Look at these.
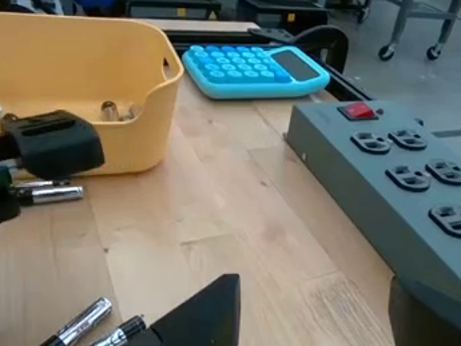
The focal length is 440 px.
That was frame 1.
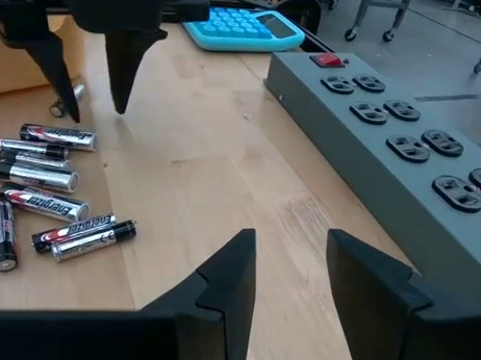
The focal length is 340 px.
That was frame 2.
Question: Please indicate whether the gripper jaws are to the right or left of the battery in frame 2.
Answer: Right.

